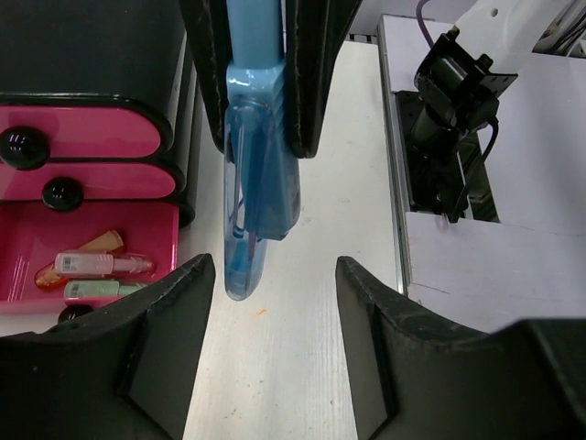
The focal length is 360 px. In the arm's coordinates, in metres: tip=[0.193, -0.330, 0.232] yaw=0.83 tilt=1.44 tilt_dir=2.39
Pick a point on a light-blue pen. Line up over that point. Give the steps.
Light-blue pen: pixel (261, 171)
Going straight down, the gripper lands at: (273, 263)
Offset right in the image ≈ -0.006 m
Offset up in the image ≈ -0.008 m (measured parallel to the ground, though from here the point appears above the landing spot)
Image right, in the arm's axes = (cos(yaw), sin(yaw)) = (cos(0.83), sin(0.83)) = (0.675, 0.738)
Image up, in the arm's axes = (-sin(yaw), cos(yaw)) = (-0.738, 0.675)
Move = offset right × image right + offset up × image up = -0.006 × (0.675, 0.738) + (-0.008) × (-0.738, 0.675) = (0.002, -0.010) m
Goal = tip + move = (0.193, -0.330) + (0.002, -0.010) = (0.195, -0.340) m
Length of the move = √(0.002² + (-0.010)²) = 0.010 m
Already lined up (within 0.02 m)? 0.010 < 0.02, so yes
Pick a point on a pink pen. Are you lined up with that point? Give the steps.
Pink pen: pixel (76, 263)
Going straight down, the gripper lands at: (273, 263)
Offset right in the image ≈ -0.177 m
Offset up in the image ≈ 0.075 m
Image right, in the arm's axes = (cos(yaw), sin(yaw)) = (cos(0.83), sin(0.83)) = (0.675, 0.738)
Image up, in the arm's axes = (-sin(yaw), cos(yaw)) = (-0.738, 0.675)
Move = offset right × image right + offset up × image up = -0.177 × (0.675, 0.738) + 0.075 × (-0.738, 0.675) = (-0.175, -0.080) m
Goal = tip + move = (0.193, -0.330) + (-0.175, -0.080) = (0.018, -0.410) m
Length of the move = √((-0.175)² + (-0.080)²) = 0.192 m
Lined up (within 0.02 m)? 0.192 ≥ 0.02, so no
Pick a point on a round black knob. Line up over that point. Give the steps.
Round black knob: pixel (25, 151)
Going straight down, the gripper lands at: (273, 263)
Offset right in the image ≈ -0.168 m
Offset up in the image ≈ 0.101 m
Image right, in the arm's axes = (cos(yaw), sin(yaw)) = (cos(0.83), sin(0.83)) = (0.675, 0.738)
Image up, in the arm's axes = (-sin(yaw), cos(yaw)) = (-0.738, 0.675)
Move = offset right × image right + offset up × image up = -0.168 × (0.675, 0.738) + 0.101 × (-0.738, 0.675) = (-0.188, -0.056) m
Goal = tip + move = (0.193, -0.330) + (-0.188, -0.056) = (0.005, -0.386) m
Length of the move = √((-0.188)² + (-0.056)²) = 0.196 m
Already lined up (within 0.02 m)? 0.196 ≥ 0.02, so no
